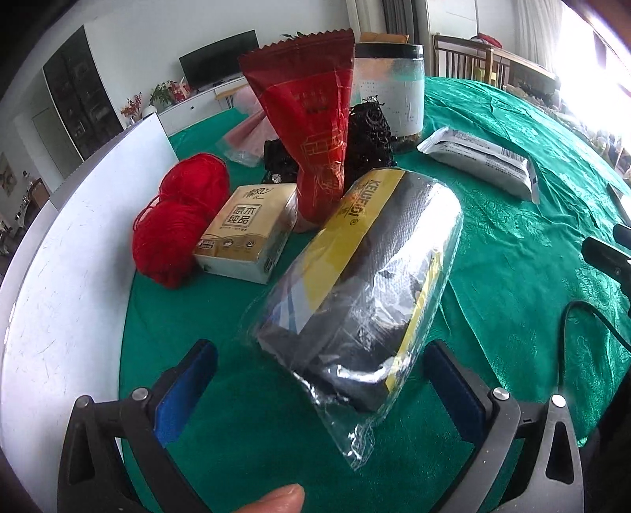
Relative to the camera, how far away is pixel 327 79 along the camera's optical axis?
7.6 centimetres

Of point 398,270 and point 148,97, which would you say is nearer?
point 398,270

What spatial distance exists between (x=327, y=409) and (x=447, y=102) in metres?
0.506

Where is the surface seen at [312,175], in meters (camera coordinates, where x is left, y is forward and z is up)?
(0.004, 0.125, 0.052)

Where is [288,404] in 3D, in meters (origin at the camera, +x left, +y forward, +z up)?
(0.017, 0.114, -0.070)

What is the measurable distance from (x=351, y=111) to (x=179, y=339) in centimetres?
21.9

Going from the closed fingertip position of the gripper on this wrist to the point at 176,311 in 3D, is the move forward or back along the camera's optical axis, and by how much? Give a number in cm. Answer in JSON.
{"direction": "forward", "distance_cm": 3.0}

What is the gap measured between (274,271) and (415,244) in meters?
0.100

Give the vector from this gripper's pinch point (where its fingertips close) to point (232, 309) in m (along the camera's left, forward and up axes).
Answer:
(0.058, 0.023, 0.009)

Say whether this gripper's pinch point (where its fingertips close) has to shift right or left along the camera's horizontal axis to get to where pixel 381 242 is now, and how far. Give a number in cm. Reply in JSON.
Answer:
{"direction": "right", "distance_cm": 2.5}

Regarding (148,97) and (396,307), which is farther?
(148,97)

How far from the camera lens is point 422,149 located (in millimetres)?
208

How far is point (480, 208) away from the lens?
171mm

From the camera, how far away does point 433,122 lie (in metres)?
0.268

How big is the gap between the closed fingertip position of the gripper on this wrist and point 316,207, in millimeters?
77

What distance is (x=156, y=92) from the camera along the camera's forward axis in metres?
1.759

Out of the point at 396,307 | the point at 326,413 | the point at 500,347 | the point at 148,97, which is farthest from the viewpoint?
the point at 148,97

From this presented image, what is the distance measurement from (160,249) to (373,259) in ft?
0.473

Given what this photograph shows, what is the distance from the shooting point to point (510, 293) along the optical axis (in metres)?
0.126

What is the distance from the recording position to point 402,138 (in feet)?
0.699

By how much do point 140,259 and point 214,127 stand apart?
1.317ft

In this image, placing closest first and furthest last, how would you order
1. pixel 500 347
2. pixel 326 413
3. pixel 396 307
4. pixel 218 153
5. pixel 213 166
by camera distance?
pixel 326 413 → pixel 396 307 → pixel 500 347 → pixel 213 166 → pixel 218 153

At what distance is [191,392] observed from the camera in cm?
8.4

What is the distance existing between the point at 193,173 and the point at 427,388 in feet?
0.727

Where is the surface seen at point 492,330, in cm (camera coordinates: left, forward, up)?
(-10.3, 11.6, -3.5)

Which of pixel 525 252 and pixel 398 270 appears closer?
pixel 398 270

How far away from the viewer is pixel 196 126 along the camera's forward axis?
1.508 feet
